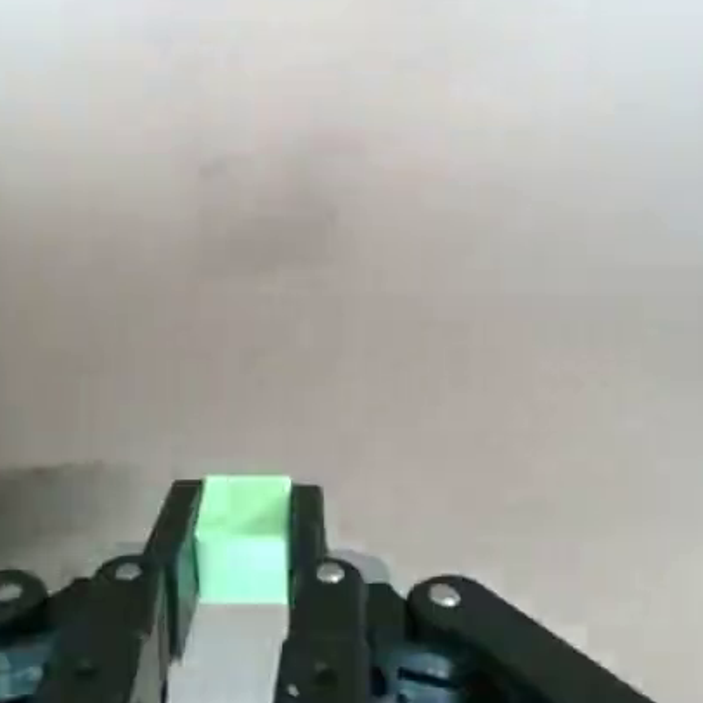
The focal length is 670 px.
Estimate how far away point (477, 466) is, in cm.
24.0
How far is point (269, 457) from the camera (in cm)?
22.2
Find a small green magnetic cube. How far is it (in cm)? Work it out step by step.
Position in the image: (241, 534)
Edges: (243, 477), (243, 603)
Span in pixels = 603 - 477 = 126 px
Real span ≈ 2.7 cm
Distance from the camera = focal length × real span / span in pixels = 670 × 2.7 / 126 = 14.4 cm
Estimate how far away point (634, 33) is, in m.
0.209
